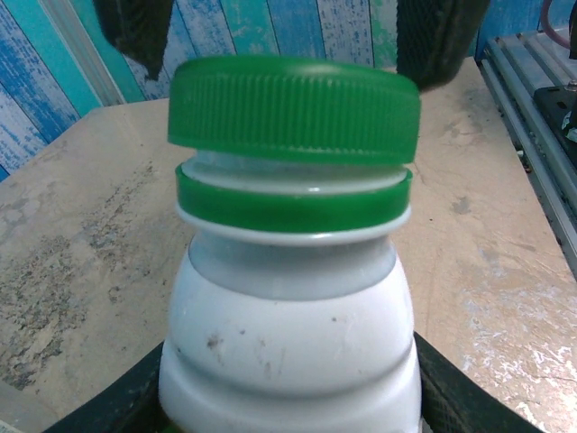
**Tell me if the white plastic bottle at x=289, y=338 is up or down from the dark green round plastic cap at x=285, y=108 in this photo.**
down

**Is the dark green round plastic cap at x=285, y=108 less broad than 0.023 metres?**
yep

